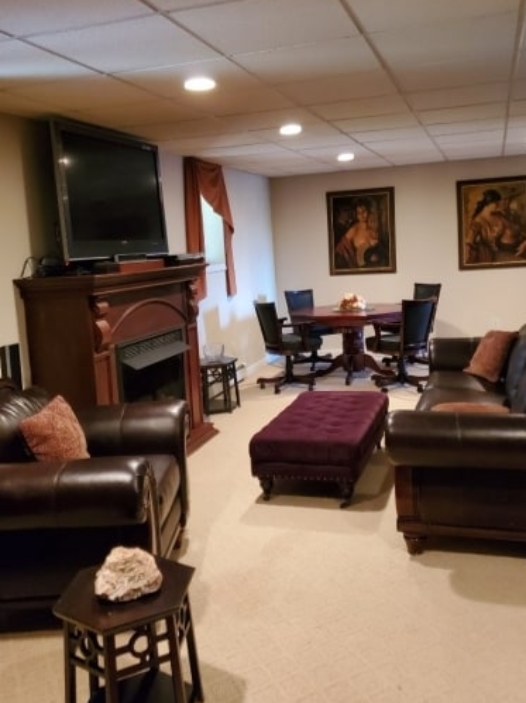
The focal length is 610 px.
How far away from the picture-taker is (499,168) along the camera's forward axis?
695cm

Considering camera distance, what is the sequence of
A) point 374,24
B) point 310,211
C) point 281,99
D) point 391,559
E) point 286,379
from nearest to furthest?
point 374,24 < point 391,559 < point 281,99 < point 286,379 < point 310,211

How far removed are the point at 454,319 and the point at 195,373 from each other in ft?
12.6

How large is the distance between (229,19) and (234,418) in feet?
11.9

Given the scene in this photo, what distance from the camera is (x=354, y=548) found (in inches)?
118

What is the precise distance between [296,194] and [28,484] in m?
6.14

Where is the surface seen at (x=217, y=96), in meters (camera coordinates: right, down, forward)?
(-0.26, -1.46, 3.45)

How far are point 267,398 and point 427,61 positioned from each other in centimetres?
366

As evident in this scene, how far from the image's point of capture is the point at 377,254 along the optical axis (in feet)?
24.9

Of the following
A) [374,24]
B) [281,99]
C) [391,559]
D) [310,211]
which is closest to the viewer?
[374,24]

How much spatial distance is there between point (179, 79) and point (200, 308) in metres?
3.04

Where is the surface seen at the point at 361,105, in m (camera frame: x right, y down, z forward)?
(0.64, -1.58, 3.85)

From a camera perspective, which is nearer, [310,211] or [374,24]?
[374,24]

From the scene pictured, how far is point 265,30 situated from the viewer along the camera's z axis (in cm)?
240

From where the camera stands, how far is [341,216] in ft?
25.0

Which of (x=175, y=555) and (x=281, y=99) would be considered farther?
(x=281, y=99)

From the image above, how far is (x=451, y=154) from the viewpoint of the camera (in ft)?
21.3

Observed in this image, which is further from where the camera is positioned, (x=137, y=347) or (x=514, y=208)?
(x=514, y=208)

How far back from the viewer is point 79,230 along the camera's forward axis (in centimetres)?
381

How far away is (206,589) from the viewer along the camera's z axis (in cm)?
271

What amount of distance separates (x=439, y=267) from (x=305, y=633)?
577 centimetres

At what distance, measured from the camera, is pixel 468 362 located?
14.6 ft

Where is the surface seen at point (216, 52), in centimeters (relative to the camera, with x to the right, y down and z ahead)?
(-21, -132, 266)
